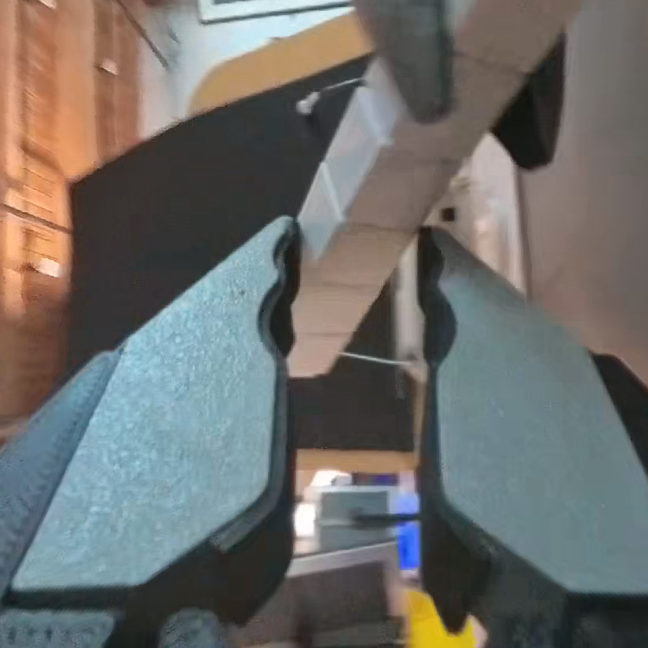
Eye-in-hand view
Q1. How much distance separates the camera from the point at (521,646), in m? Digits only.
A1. 0.059

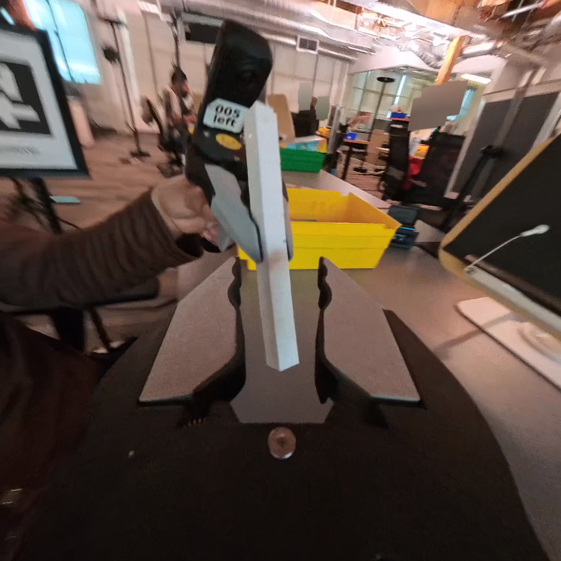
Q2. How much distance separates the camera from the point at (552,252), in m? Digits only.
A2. 0.286

